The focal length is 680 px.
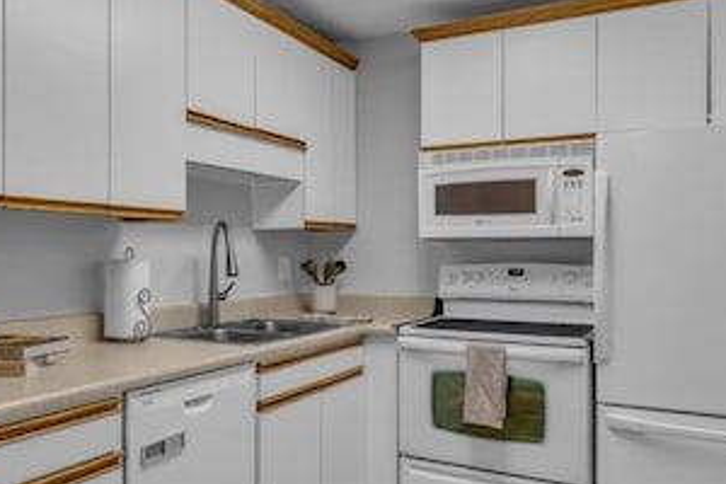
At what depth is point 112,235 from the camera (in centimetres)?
240

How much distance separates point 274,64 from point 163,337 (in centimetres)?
125

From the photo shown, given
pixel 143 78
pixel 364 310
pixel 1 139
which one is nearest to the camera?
pixel 1 139

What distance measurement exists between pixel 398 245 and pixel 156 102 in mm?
1779

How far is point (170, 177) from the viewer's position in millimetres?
2257

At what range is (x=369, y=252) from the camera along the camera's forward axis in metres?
3.73

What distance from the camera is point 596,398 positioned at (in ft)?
8.57

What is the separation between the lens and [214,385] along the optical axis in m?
1.96

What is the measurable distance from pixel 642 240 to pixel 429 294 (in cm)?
129

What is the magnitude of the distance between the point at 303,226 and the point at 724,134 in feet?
5.54

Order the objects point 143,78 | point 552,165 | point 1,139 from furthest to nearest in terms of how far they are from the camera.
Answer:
point 552,165, point 143,78, point 1,139

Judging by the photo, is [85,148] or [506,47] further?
[506,47]

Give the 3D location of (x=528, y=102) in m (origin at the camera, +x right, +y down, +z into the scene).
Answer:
(0.70, -0.60, 3.11)

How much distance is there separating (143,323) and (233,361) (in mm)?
444

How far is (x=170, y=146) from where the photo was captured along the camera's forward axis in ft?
7.39

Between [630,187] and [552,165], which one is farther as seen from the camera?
[552,165]

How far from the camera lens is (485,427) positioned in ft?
9.05

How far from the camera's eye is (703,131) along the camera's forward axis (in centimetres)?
245

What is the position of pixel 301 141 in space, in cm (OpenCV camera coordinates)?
(-30, -45, 311)

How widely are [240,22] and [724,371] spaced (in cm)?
210

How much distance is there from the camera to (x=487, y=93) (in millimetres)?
3187

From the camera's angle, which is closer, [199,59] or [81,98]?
[81,98]

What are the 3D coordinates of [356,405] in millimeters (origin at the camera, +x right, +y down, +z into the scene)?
(-44, 708, 2944)
